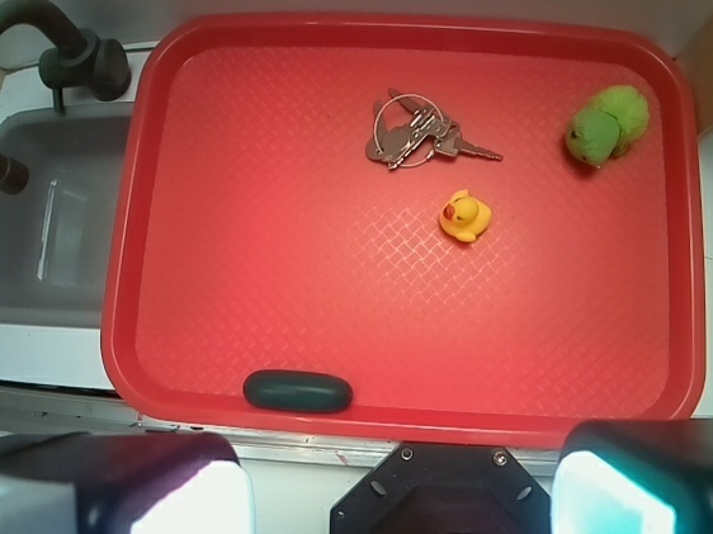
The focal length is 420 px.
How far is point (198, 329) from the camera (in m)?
0.302
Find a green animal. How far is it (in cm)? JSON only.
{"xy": [608, 127], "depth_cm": 28.6}
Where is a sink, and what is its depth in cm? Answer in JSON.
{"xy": [57, 217], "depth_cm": 32.5}
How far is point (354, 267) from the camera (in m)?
0.304
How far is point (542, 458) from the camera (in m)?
0.285
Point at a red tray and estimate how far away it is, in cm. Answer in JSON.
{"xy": [127, 317], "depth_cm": 30.0}
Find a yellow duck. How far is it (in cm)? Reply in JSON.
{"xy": [466, 217], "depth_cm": 29.2}
